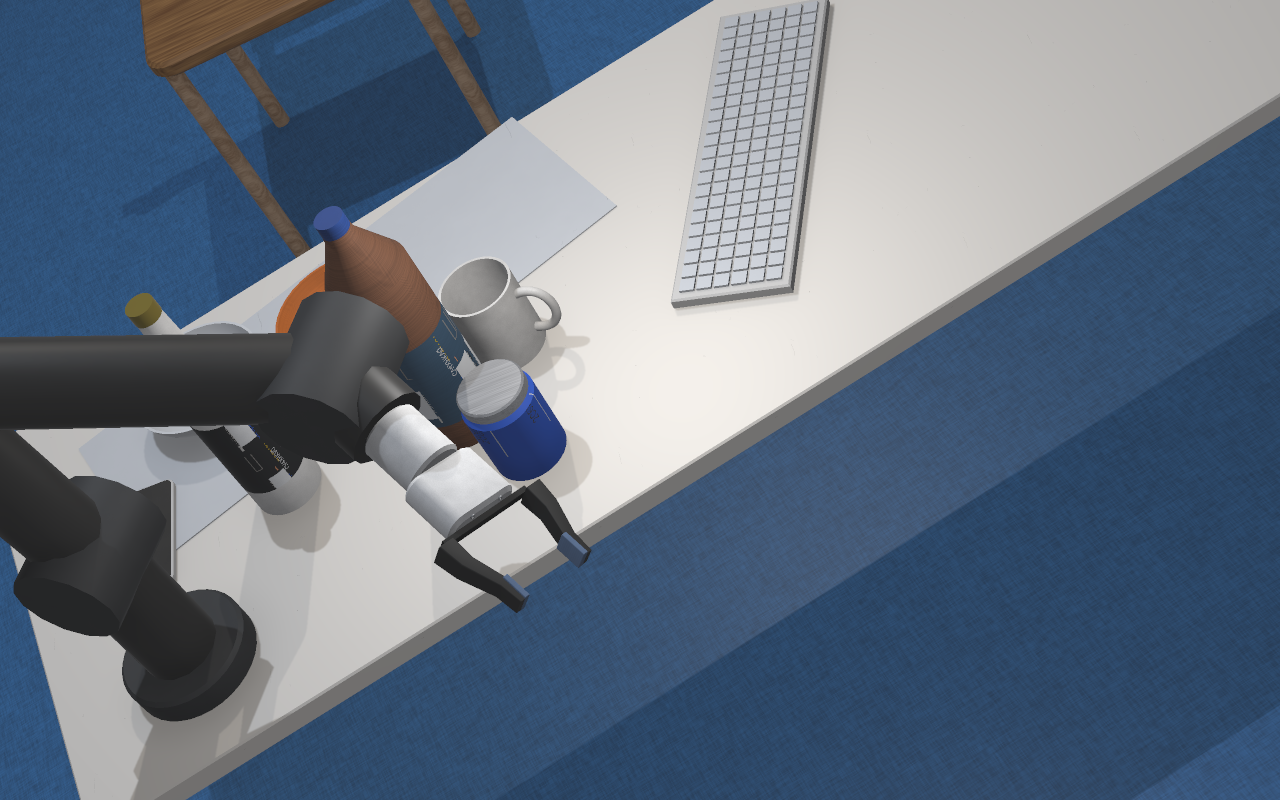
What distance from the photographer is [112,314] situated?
3.450 metres

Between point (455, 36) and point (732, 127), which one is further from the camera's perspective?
point (455, 36)

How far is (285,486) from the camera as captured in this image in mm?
2087

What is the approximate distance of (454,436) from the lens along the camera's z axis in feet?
6.779

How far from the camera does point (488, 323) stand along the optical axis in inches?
81.50

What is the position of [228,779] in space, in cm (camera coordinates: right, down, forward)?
(-55.6, 51.3, 272.9)

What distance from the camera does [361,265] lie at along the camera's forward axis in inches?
74.88

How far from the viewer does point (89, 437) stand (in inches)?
90.84

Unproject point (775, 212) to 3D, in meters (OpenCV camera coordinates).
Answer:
(0.142, -0.196, 2.111)

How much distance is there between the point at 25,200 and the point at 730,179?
202.1 centimetres

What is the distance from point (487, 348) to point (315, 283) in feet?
0.958

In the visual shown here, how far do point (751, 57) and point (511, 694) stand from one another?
90.4 cm

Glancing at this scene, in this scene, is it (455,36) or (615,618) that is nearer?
(615,618)

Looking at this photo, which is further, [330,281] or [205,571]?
[205,571]

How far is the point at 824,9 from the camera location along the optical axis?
2284 millimetres

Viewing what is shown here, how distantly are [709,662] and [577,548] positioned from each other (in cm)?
89.2

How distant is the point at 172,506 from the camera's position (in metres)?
2.173
